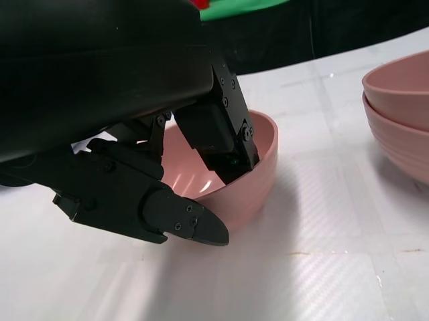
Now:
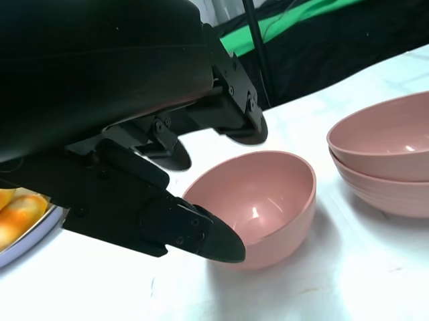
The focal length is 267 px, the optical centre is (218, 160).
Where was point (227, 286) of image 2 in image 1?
hidden
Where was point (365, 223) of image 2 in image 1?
[389, 193]
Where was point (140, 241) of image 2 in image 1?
on the gripper
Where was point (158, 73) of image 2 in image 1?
on the gripper
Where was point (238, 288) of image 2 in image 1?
hidden
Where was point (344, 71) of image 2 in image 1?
[415, 29]
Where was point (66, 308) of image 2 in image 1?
[59, 224]
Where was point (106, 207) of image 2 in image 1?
on the gripper
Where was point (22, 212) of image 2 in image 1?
hidden
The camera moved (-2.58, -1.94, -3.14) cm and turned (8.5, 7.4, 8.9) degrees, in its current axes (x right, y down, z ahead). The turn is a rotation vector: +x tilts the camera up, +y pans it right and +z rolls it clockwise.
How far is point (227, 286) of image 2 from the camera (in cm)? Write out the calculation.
In image 1: hidden, so can't triangulate
Depth ≈ 21.3 cm
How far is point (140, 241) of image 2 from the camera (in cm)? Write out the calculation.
In image 1: it moves with the camera, so can't triangulate
Depth ≈ 9.3 cm
